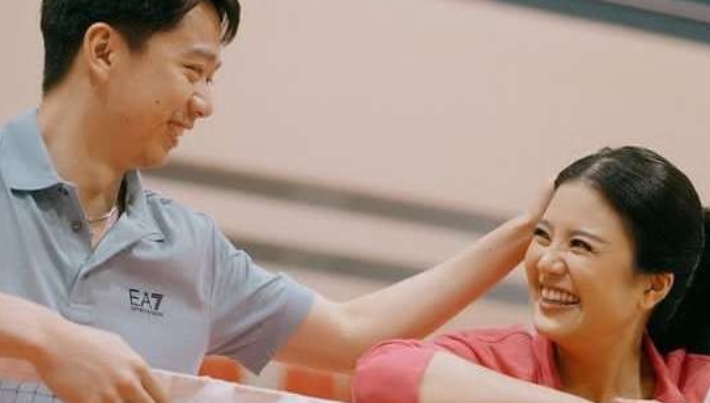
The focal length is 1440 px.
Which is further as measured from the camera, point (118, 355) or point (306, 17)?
point (306, 17)

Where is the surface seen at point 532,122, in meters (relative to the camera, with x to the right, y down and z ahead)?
(1.01, -0.45, 8.22)

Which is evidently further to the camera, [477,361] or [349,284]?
[349,284]

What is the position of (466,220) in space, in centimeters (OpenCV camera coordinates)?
(63, 11, 815)

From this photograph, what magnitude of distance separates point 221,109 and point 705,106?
2.84 m

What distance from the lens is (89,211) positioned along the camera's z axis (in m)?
2.45

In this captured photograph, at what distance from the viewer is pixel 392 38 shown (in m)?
8.06

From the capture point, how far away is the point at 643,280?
261 centimetres

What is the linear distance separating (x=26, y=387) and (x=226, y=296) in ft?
1.75

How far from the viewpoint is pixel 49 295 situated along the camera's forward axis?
2.29 m

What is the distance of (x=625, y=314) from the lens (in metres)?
2.59

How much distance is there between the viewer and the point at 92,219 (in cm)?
245

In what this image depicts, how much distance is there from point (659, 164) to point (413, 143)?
546 centimetres

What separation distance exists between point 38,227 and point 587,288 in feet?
3.12

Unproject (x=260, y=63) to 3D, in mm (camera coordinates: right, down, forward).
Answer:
(-514, -754, 7856)

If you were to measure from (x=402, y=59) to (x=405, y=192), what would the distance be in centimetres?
75

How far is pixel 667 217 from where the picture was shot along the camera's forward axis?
262cm

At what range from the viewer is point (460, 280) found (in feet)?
9.67

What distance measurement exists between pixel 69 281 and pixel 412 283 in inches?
35.0

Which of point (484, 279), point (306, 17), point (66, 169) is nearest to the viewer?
point (66, 169)

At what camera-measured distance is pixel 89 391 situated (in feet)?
6.40

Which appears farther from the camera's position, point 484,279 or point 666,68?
point 666,68

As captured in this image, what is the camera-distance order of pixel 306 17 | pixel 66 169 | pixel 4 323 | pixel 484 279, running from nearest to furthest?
pixel 4 323 < pixel 66 169 < pixel 484 279 < pixel 306 17
